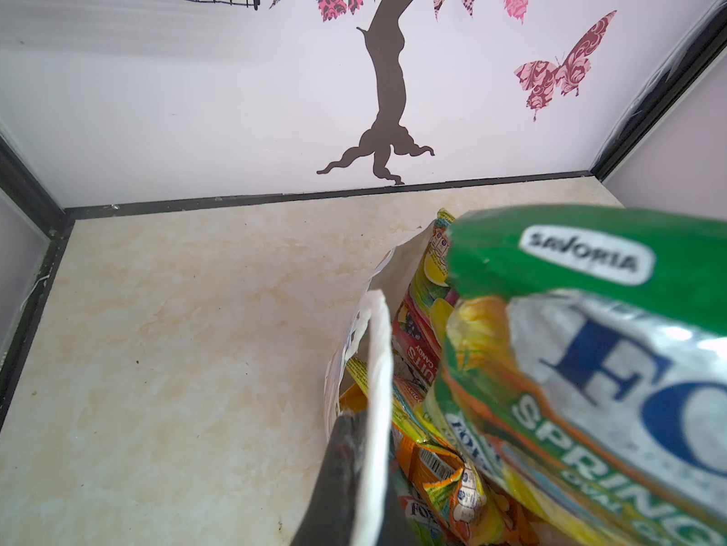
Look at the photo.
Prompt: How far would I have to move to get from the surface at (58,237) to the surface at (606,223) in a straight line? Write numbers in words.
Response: twenty-seven inches

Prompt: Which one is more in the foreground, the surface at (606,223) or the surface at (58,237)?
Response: the surface at (606,223)

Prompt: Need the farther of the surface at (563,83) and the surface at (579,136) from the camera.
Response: the surface at (579,136)

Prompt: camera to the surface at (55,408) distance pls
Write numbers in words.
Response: fourteen inches

